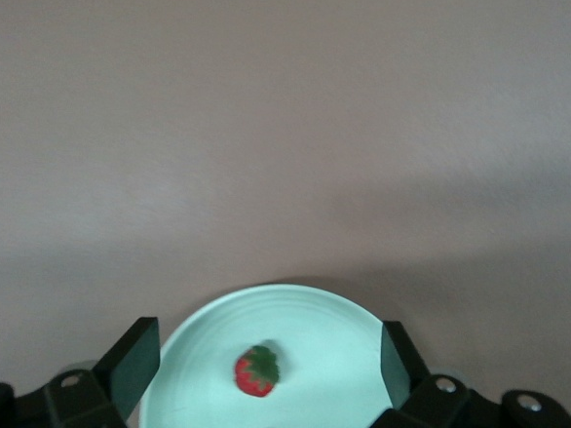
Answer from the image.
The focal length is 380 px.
gripper centering move for the small red strawberry: left: 16 millimeters, down: 58 millimeters
lateral gap from the gripper to the mint-green plate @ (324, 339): right: 32 millimeters
